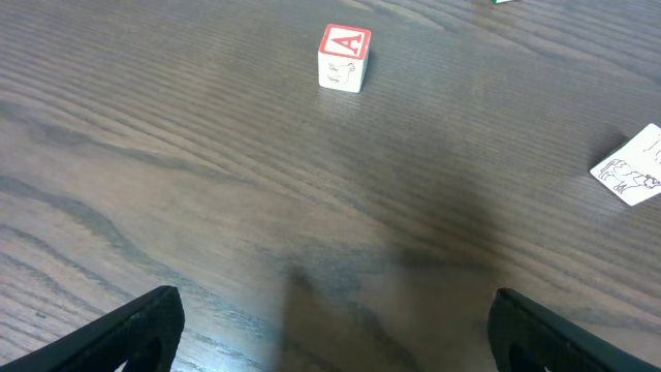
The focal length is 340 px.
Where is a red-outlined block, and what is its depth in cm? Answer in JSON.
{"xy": [345, 41], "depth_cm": 22.0}
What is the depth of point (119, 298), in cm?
17.5
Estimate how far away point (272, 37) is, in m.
0.264
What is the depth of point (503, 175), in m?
0.212
